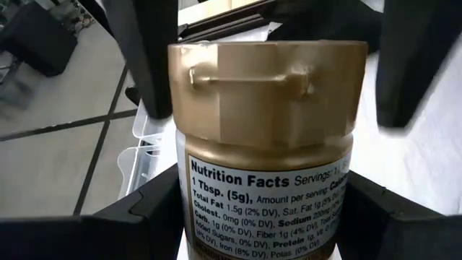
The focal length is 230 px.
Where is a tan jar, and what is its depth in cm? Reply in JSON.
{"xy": [265, 94], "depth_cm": 5.5}
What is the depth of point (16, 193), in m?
1.931
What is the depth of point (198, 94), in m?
0.060
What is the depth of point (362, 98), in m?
0.360
